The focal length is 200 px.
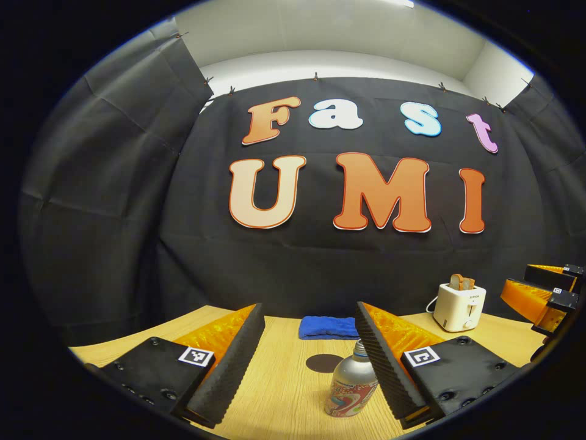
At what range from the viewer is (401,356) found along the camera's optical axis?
0.058 meters

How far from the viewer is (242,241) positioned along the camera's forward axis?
66.6cm

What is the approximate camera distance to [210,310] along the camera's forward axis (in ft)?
2.032

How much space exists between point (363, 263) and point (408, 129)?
629 mm

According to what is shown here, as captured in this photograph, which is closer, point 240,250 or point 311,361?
point 311,361

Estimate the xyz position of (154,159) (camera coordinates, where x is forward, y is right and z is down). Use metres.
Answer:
(0.681, -0.643, -0.316)

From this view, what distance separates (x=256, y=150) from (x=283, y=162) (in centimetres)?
15.6

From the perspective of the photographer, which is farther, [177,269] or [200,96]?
[200,96]

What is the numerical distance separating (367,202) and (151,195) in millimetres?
887

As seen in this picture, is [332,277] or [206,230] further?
[206,230]

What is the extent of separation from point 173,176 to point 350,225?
0.855m

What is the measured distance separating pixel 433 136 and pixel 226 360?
93.1cm

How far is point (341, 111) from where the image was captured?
2.292ft

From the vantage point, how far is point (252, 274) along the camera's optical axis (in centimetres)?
64.6

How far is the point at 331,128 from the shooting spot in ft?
2.262

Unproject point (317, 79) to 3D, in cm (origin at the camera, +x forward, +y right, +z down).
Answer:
(77.3, 11.5, -85.7)

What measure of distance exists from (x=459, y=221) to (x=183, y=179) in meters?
1.216

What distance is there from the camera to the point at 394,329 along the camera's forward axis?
0.086m

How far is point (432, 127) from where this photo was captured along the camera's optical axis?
57.9 cm

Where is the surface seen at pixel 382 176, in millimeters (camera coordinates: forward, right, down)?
(600, 305, -170)

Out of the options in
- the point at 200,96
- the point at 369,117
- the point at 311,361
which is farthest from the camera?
the point at 200,96

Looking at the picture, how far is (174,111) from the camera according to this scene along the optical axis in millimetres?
725

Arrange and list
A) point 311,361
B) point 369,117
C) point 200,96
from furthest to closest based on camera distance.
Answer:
1. point 200,96
2. point 369,117
3. point 311,361
